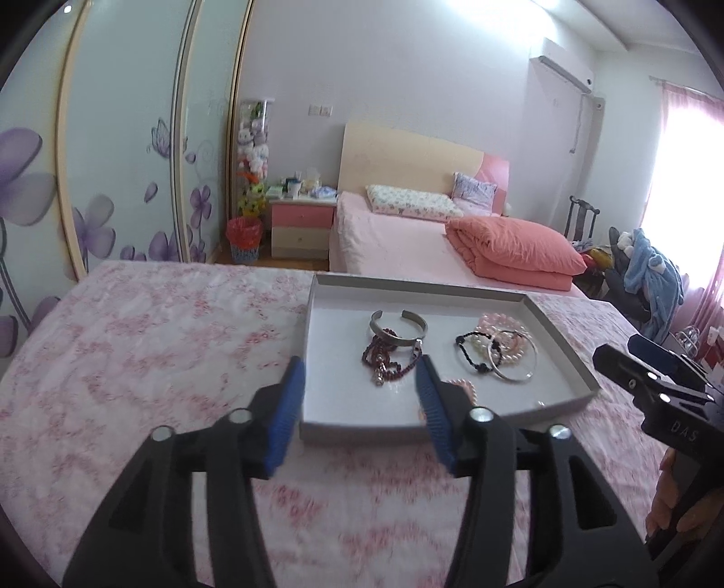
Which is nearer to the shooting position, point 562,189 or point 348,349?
point 348,349

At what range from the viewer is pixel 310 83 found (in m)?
1.630

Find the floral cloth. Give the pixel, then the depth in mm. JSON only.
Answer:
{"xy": [159, 362], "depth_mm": 220}

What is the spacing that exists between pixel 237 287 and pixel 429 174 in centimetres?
209.1

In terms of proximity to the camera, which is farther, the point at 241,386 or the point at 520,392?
the point at 520,392

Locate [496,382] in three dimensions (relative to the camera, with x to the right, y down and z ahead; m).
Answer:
(0.148, 0.096, 0.269)

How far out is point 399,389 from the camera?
0.250 metres

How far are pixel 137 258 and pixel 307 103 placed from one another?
1.628 meters

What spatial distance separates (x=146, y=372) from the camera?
206 millimetres

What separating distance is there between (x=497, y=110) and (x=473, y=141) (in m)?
0.413

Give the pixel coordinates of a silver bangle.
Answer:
(516,364)

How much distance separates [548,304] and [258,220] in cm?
191.6

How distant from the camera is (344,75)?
1624mm

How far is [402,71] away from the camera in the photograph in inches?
64.44

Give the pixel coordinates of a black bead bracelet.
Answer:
[475, 355]

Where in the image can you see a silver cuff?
(398, 328)

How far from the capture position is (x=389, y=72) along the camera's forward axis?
163.8 cm

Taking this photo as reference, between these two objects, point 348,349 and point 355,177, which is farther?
point 355,177

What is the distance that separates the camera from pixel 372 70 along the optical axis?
1.622 meters

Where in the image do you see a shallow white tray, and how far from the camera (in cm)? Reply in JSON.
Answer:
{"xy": [362, 430], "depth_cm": 17.7}

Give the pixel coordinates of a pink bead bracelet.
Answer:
(502, 326)

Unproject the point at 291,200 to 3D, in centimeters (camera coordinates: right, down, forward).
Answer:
(-47.8, -65.1, 179.5)

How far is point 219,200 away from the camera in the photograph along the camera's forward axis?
1.799 meters
